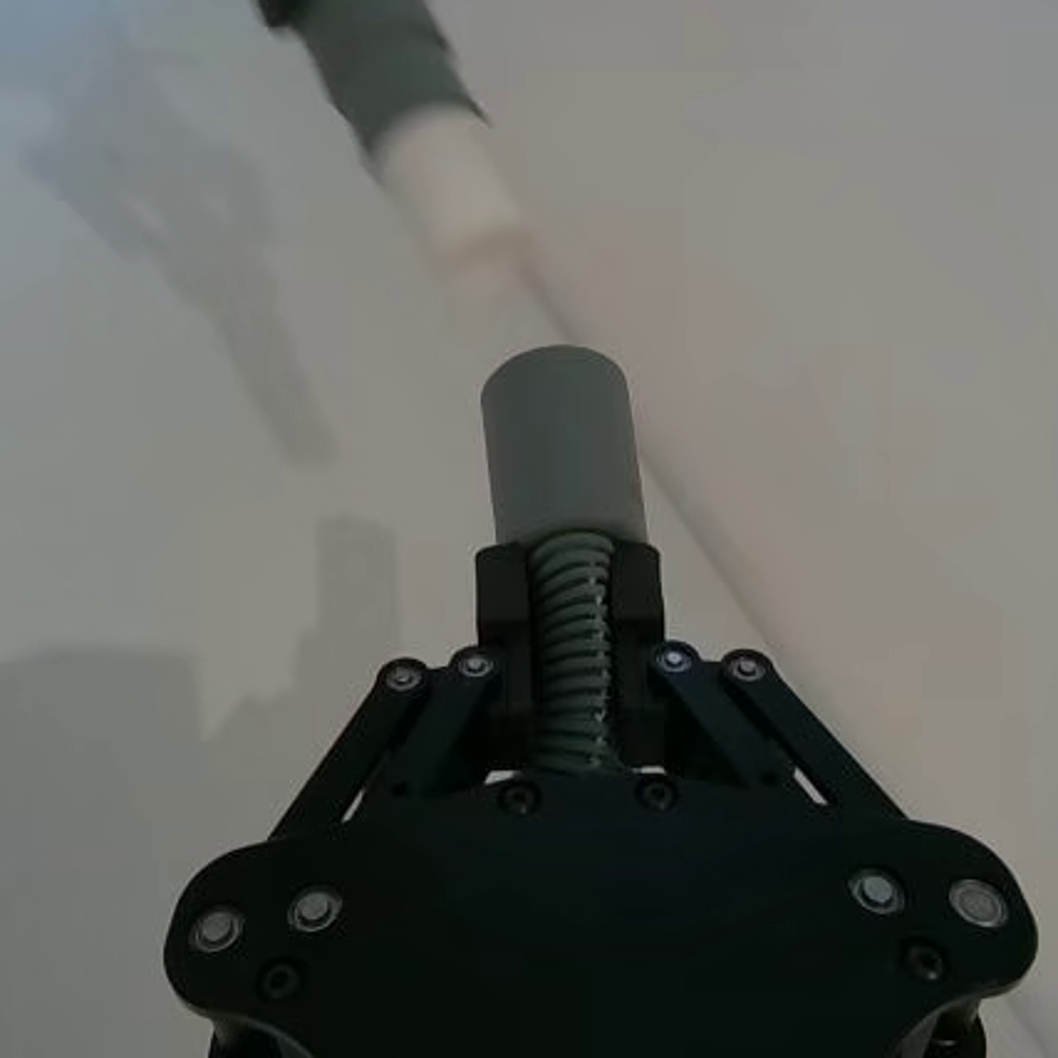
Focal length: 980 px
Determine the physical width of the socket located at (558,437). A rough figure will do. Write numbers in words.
twenty-six millimetres
